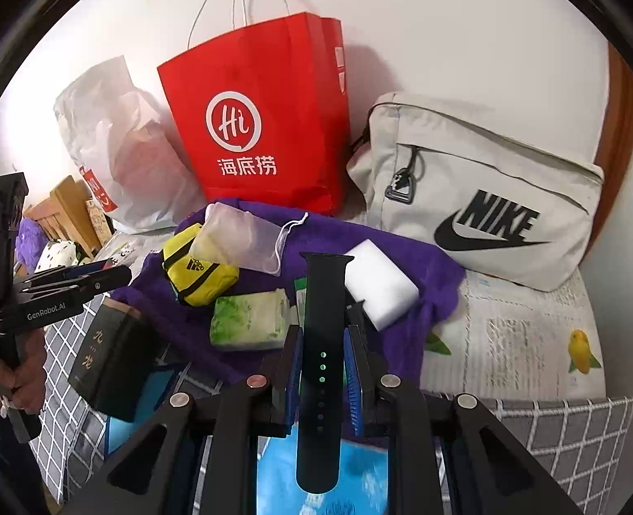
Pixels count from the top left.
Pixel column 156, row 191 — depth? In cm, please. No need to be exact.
about 34 cm

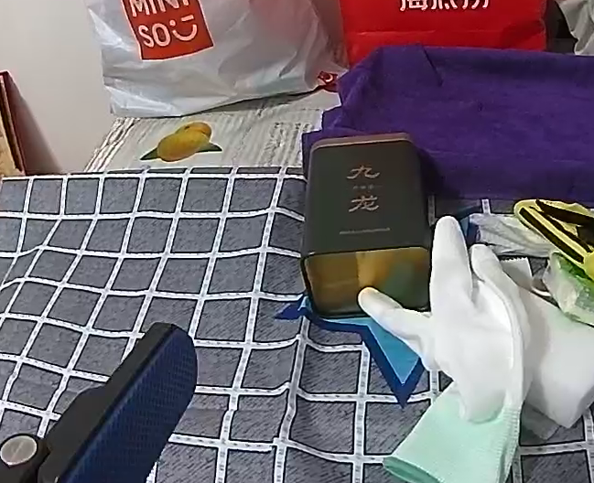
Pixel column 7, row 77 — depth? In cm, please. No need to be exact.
about 81 cm

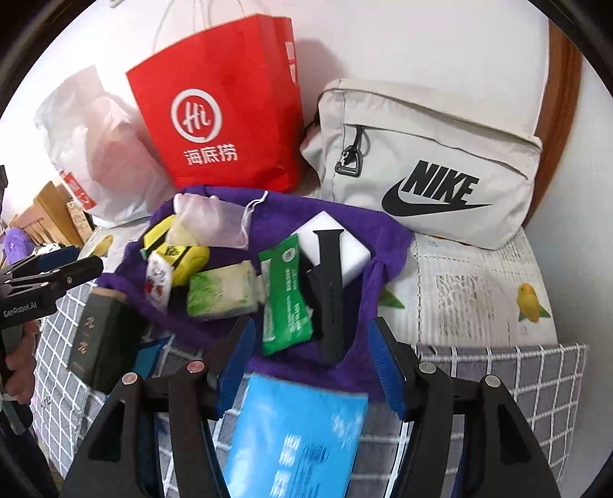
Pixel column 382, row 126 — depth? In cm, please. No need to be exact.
about 23 cm

